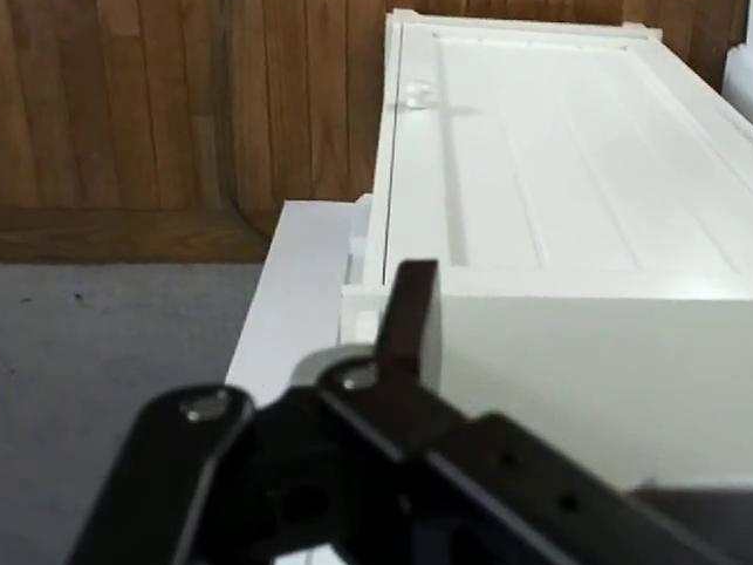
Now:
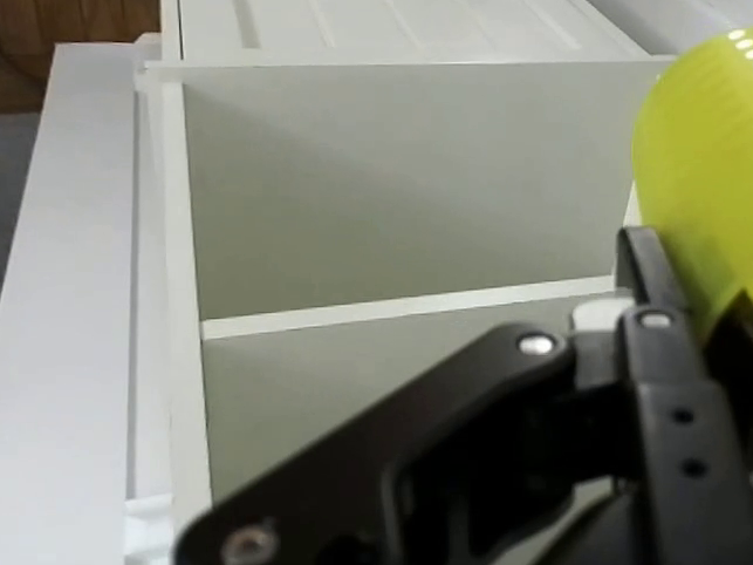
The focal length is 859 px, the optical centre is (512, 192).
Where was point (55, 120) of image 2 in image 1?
[274, 280]
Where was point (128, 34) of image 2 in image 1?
[350, 193]
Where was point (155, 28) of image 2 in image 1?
[376, 190]
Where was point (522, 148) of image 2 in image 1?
out of view
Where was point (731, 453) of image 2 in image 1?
on the gripper
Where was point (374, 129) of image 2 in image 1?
[587, 367]
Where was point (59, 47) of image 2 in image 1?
[287, 204]
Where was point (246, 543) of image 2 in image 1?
on the gripper
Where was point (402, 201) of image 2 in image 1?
[613, 449]
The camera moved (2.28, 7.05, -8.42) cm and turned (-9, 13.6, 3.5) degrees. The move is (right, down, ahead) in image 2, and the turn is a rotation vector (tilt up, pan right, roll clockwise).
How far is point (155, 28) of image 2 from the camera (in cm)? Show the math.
In image 1: (376, 190)
Lens distortion: small
Without the rotation = (376, 190) rotated by (9, -13.6, -3.5) degrees = (147, 64)
Parallax in y = 64 - 28 = 36 px
Pixels from centre = 64 - 192 = -128 px
Depth = (focal length * move down - pixels from centre * move ahead) / parallax = (859 * 7.05 - (-128) * (-8.42)) / 36 = (6055.95 - 1077.76) / 36 = 4978.19 / 36 = 138.3 cm
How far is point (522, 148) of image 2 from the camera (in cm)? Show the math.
In image 1: out of view, so can't triangulate
Estimated depth: about 67.4 cm
